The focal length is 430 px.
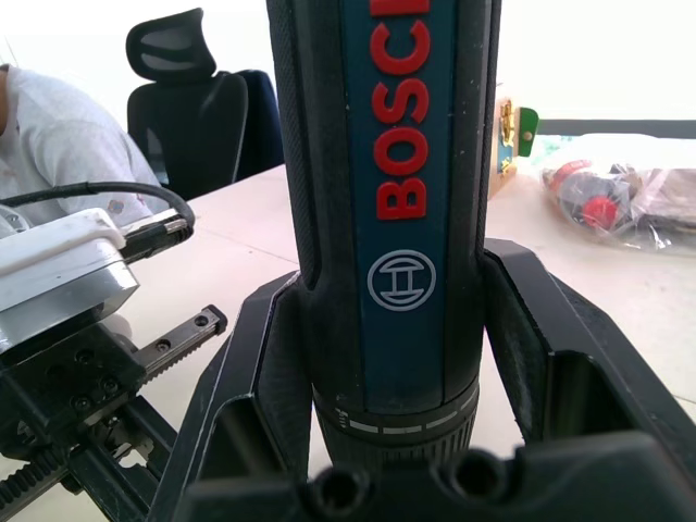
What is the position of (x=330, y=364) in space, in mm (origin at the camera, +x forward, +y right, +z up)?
(83, -4, -21)

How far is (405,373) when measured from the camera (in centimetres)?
8.0

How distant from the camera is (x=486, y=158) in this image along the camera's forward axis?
0.229 feet

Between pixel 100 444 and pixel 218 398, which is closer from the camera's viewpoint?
pixel 218 398

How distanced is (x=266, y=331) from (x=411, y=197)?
0.108 feet

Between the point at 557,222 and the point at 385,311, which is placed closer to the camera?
the point at 385,311

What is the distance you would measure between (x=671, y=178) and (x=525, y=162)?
235 millimetres

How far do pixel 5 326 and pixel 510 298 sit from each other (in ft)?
0.431

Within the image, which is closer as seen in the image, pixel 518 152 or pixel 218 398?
pixel 218 398

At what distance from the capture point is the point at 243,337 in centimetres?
7.2

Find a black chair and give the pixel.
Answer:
[190, 98]

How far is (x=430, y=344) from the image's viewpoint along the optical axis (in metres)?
0.078

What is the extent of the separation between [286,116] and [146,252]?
0.359 feet

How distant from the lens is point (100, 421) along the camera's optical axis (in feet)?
0.429

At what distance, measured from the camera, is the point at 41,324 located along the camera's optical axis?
0.120m

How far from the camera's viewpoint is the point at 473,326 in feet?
0.268

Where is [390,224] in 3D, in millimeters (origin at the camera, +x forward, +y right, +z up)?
(68, 7, 5)

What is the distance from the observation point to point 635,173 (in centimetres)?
40.1
